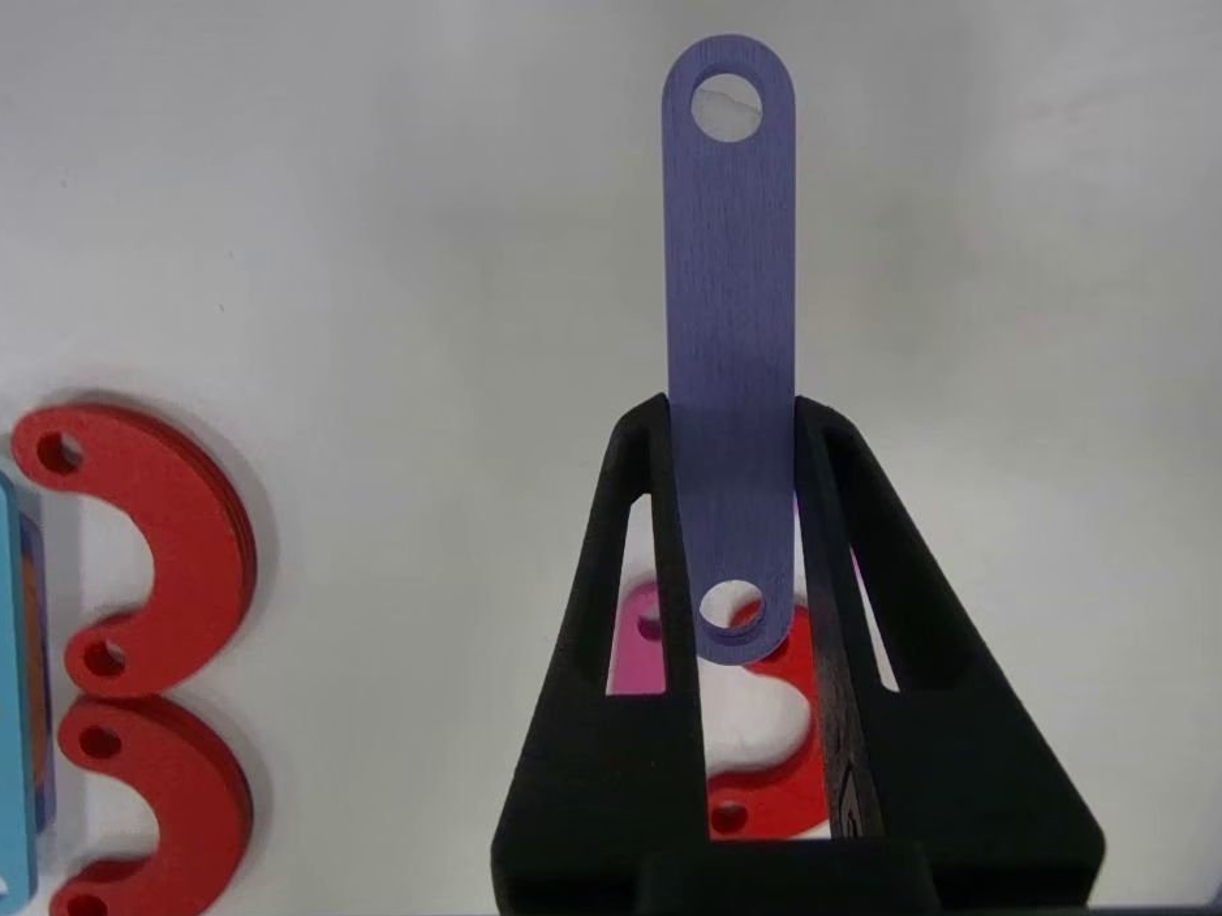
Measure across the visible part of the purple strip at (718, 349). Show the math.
Physical size: about 1.8 cm
Edges: (668, 349), (794, 349)
Size in the image = 794 - 668 = 126 px
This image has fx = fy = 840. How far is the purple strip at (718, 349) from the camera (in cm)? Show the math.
Distance = focal length * physical size / size in the image = 840 * 1.8 / 126 = 12.0 cm
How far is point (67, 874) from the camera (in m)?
0.219
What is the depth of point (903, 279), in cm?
19.4
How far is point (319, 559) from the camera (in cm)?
20.3
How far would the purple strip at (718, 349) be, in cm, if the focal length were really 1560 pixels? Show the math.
Distance = focal length * physical size / size in the image = 1560 * 1.8 / 126 = 22.3 cm
